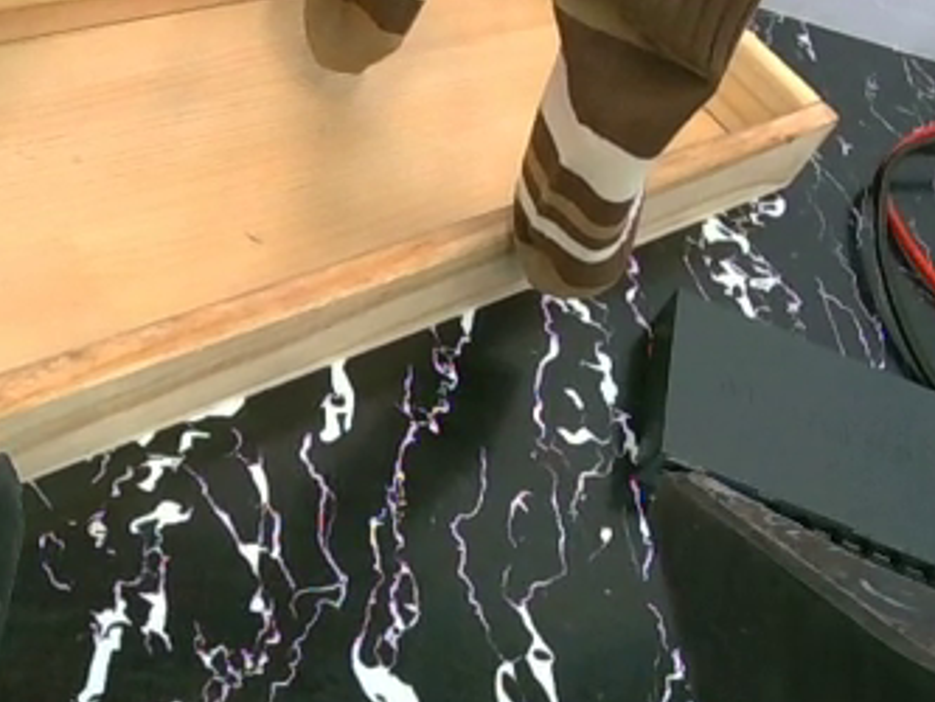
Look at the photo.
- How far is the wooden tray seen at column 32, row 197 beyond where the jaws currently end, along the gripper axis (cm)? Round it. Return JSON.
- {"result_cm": 27}
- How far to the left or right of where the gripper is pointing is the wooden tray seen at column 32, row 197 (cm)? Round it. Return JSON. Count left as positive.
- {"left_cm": 14}
